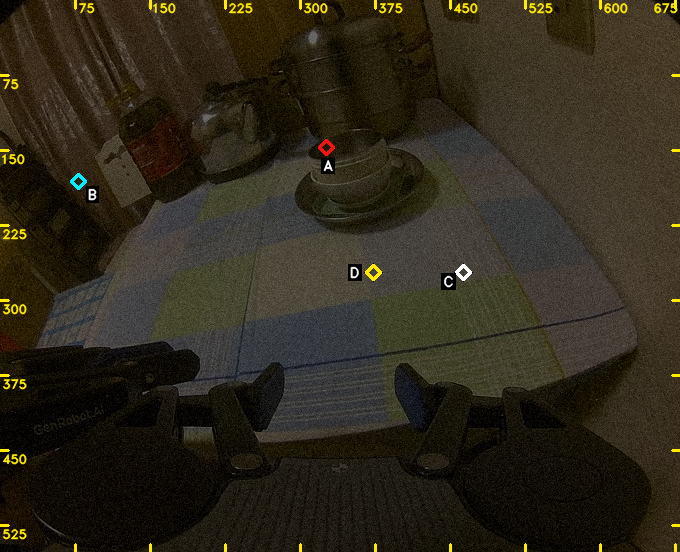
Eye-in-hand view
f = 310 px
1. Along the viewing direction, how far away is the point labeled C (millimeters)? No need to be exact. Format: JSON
{"result_mm": 356}
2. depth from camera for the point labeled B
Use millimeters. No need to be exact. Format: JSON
{"result_mm": 1578}
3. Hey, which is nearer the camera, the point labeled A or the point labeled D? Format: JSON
{"result": "point labeled D"}
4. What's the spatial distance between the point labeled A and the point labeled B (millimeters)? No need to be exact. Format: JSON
{"result_mm": 2206}
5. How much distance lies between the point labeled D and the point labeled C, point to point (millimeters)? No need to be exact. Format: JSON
{"result_mm": 113}
